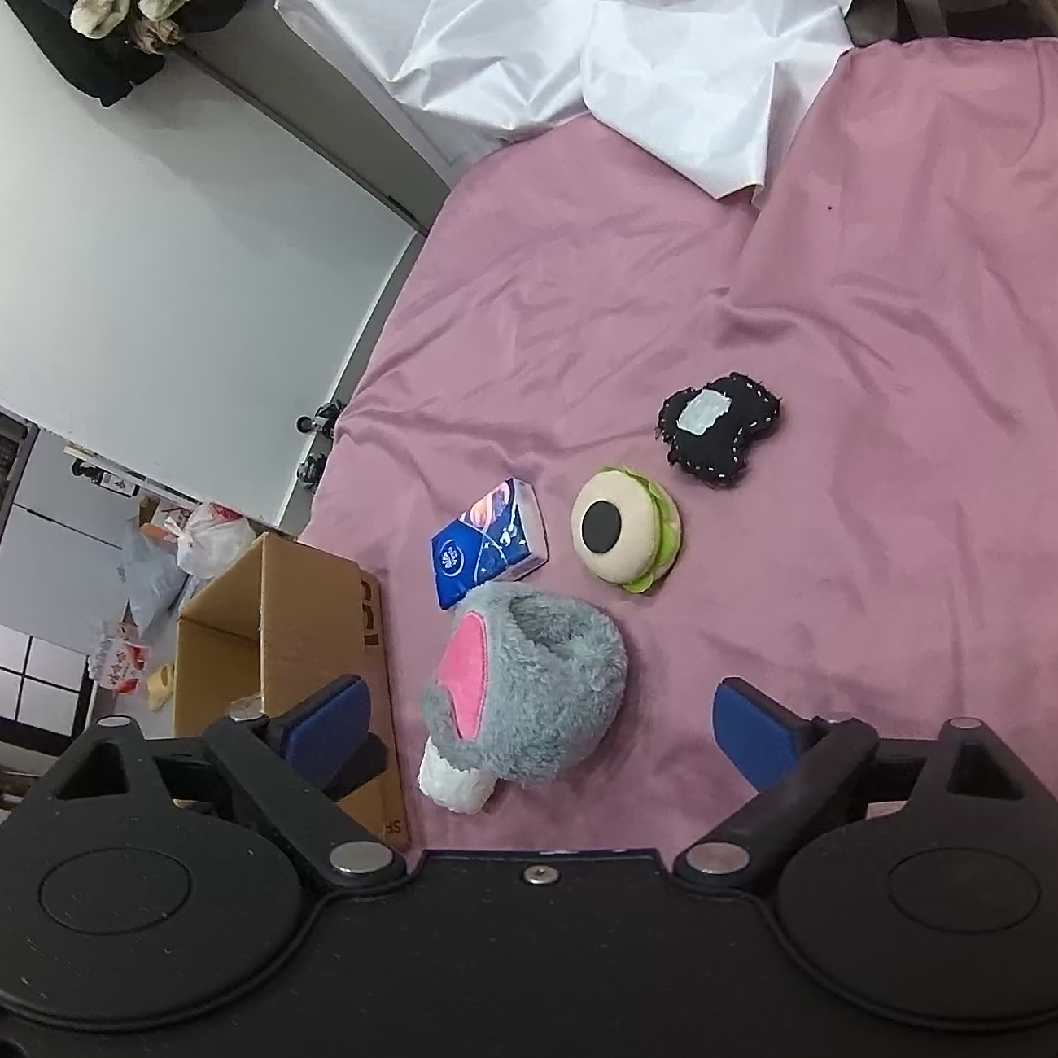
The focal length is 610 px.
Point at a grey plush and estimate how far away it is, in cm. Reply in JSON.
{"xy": [528, 695], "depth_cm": 22.6}
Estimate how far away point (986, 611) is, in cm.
17.1
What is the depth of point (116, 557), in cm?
204.1
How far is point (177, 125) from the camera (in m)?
0.984
